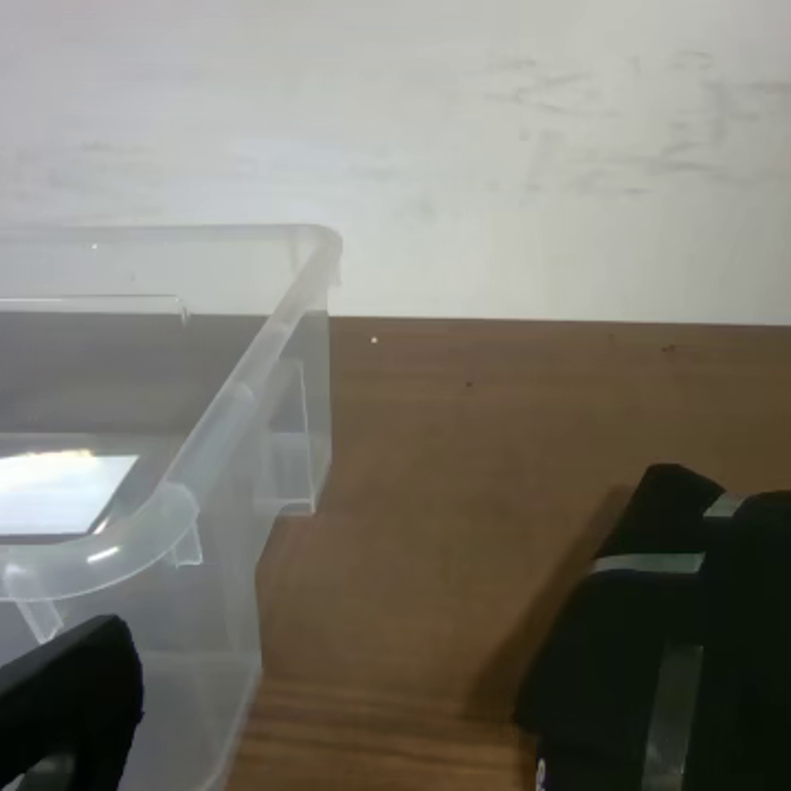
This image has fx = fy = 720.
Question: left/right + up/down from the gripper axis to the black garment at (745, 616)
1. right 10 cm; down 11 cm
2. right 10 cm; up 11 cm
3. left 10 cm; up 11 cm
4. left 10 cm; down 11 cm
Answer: 1

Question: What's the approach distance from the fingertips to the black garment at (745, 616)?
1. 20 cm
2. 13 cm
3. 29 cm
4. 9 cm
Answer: 2

